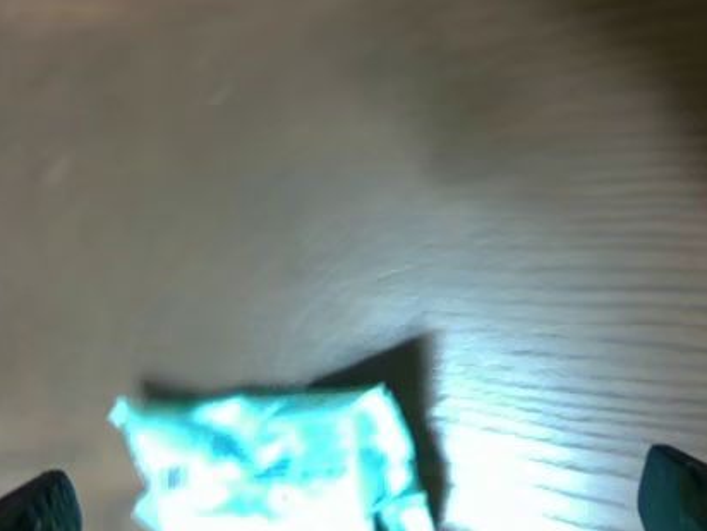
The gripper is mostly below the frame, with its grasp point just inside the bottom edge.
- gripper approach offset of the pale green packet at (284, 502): 77 millimetres
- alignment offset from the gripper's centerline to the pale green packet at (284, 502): 22 millimetres to the left, 74 millimetres down
